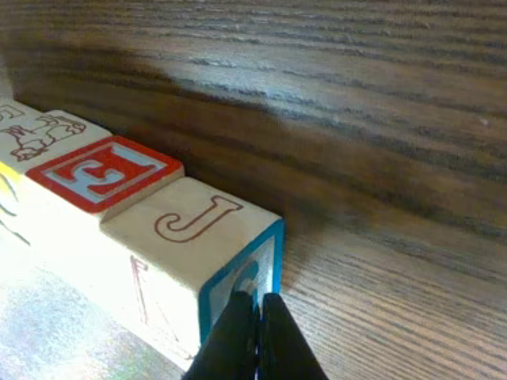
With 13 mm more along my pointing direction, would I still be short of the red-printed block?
yes
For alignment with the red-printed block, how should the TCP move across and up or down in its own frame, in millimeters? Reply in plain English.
Shift 36 mm to the left and 19 mm up.
